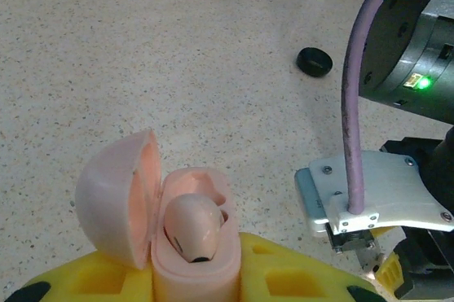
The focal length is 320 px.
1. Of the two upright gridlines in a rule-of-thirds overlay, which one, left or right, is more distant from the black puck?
Left
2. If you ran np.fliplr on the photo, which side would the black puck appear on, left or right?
Left
